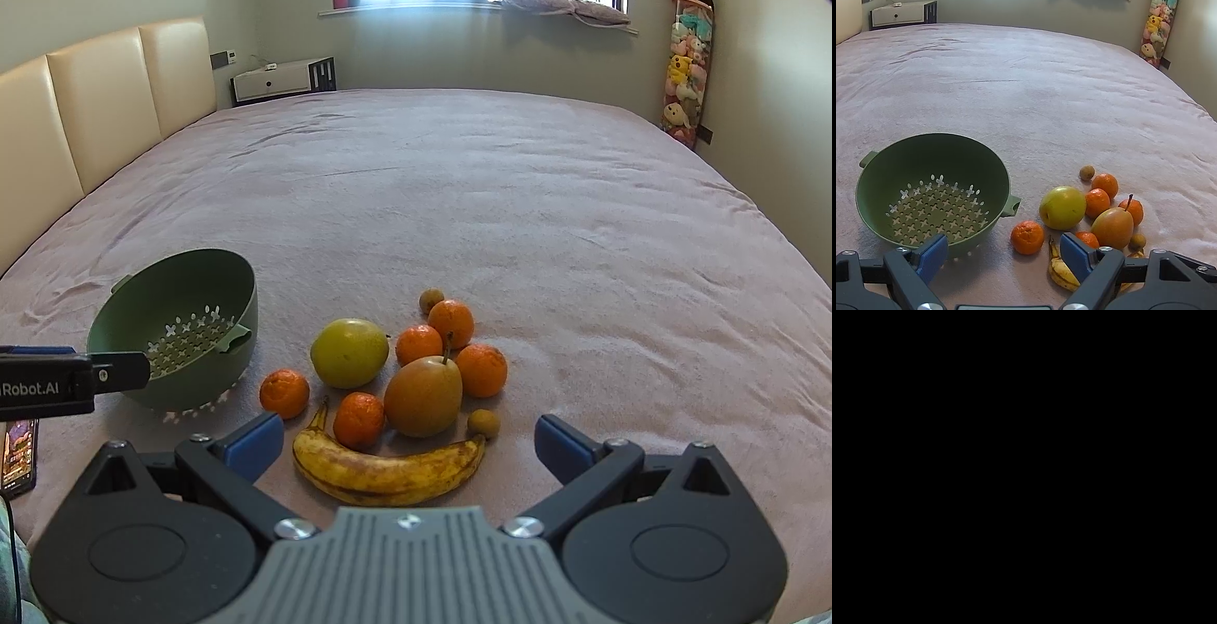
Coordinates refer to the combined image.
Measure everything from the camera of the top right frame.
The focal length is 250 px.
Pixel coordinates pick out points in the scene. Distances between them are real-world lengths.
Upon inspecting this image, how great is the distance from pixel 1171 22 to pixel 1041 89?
2173 mm

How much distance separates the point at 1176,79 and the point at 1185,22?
1.938 feet

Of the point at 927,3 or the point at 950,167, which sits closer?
the point at 950,167

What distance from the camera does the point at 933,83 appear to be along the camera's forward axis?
66.9 centimetres

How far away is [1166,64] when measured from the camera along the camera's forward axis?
6.982ft

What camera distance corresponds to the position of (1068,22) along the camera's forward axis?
2093mm

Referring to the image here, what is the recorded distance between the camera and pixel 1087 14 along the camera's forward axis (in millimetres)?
2049

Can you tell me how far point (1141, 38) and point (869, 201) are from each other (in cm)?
273.0

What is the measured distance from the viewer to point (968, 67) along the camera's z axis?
2.573 ft

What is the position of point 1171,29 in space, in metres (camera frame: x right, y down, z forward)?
(1.479, -1.295, 1.957)

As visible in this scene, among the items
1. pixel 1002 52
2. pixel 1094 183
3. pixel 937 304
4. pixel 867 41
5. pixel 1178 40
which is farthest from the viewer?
pixel 1178 40

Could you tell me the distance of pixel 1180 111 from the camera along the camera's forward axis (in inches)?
32.49

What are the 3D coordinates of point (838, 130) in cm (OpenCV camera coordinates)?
(-42.4, -6.6, 44.6)

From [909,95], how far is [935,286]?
0.517 meters

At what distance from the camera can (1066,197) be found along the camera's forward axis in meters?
0.333

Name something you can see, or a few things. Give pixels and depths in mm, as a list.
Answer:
- green colander [933, 189]: 366 mm
- yellow-green apple [1063, 203]: 328 mm
- banana [1061, 273]: 270 mm
- brown pear [1113, 228]: 312 mm
- hanging toy holder [1158, 20]: 1900 mm
- nightstand [902, 17]: 1549 mm

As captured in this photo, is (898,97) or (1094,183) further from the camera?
(898,97)

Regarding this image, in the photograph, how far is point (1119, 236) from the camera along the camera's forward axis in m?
0.309
